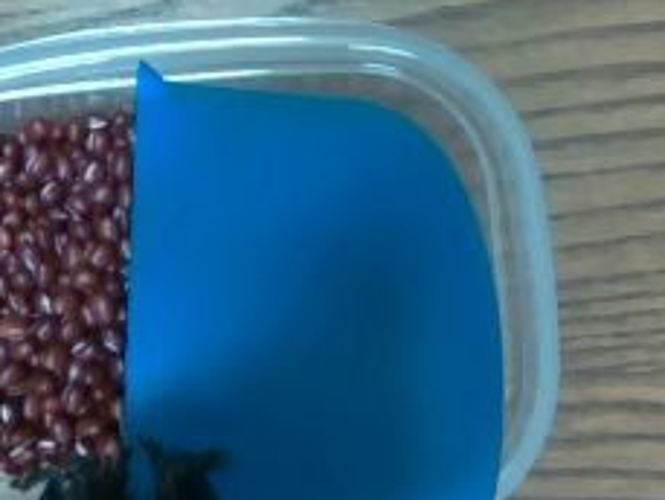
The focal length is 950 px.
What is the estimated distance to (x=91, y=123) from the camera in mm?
221

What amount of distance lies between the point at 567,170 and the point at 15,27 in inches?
6.62

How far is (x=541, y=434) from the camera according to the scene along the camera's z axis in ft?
0.71

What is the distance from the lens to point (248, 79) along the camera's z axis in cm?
21.3

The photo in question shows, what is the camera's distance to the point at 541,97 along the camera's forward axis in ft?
0.95

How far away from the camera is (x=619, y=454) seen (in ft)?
0.97

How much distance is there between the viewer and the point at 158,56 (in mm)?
202

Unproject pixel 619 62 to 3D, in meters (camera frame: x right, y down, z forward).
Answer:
(0.082, -0.055, 0.291)

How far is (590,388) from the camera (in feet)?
0.97

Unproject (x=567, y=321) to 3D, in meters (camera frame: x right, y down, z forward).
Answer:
(0.066, 0.020, 0.292)

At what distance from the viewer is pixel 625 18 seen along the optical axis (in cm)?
29.1

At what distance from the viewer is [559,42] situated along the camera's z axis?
0.947 ft

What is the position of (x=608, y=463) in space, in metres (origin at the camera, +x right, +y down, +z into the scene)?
(0.077, 0.060, 0.296)
